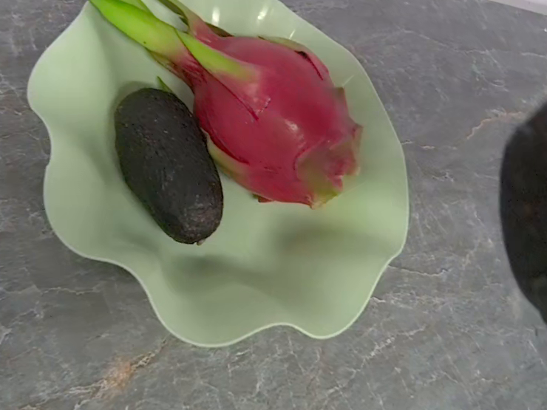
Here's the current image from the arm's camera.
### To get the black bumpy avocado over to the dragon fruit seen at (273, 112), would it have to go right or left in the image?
Right.

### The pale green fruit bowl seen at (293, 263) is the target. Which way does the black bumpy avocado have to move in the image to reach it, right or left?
Right.

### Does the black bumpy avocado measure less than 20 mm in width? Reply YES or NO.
NO.

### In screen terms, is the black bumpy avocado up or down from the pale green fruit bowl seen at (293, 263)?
Up.

